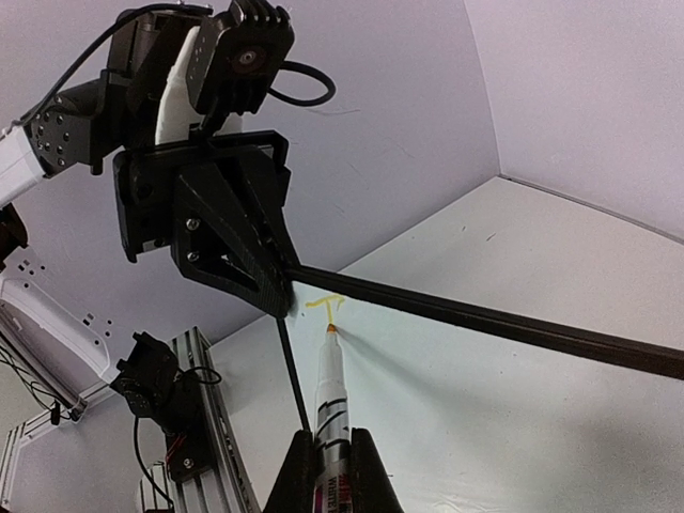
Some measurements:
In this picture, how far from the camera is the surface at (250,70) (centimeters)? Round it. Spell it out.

Fourteen centimetres.

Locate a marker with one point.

(333,390)

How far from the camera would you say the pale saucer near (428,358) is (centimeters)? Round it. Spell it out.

Can't see any pale saucer.

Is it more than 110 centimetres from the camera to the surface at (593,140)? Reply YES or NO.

NO.

